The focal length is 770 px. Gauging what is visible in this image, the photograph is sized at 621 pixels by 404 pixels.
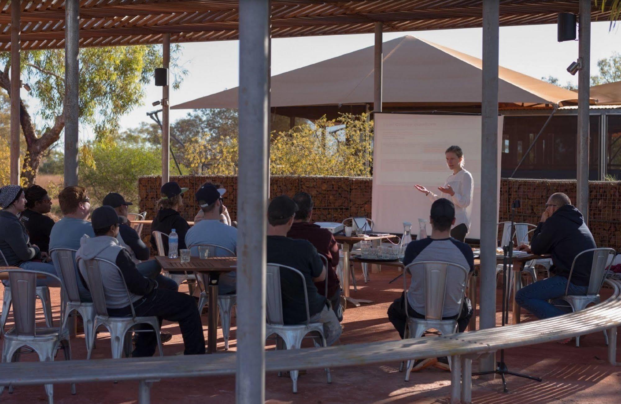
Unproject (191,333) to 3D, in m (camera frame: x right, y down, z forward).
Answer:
(-0.77, 0.85, 4.96)

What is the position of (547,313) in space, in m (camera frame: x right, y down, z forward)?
(1.84, 0.87, 5.97)

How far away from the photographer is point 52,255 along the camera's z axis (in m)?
5.16

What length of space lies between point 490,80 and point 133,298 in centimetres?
258

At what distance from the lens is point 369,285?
945 cm

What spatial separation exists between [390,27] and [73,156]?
17.9ft

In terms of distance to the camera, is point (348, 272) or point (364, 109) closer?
point (348, 272)

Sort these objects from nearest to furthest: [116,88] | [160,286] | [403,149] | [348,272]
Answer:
[160,286], [348,272], [403,149], [116,88]

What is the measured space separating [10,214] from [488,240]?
141 inches

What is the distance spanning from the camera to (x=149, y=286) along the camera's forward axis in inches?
183

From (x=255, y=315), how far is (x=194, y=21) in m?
8.66

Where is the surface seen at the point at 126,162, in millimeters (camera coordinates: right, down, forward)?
(-6755, -1458, 28203)

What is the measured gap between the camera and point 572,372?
5238 mm

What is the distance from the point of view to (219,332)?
21.2 feet

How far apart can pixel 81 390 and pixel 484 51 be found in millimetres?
3232

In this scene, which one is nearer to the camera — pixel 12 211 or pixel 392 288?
pixel 12 211

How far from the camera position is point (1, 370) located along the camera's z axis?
3.59 meters

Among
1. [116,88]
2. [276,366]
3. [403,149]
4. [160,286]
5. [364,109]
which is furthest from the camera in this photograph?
[116,88]

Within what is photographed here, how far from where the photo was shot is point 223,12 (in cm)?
1013

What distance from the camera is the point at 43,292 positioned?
548cm

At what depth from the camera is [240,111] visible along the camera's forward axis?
243 cm

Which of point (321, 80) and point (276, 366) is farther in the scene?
point (321, 80)

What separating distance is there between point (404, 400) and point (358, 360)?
815 mm
